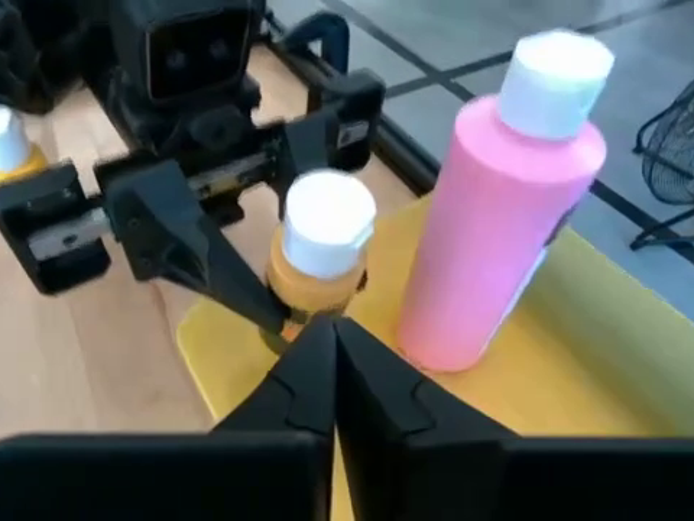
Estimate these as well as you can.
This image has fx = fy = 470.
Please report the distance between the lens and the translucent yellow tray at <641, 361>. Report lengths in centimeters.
20.9
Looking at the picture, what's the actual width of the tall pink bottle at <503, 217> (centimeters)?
4.1
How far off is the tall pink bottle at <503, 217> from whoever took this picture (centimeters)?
14.4
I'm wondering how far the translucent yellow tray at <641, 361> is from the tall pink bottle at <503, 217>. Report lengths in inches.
5.0
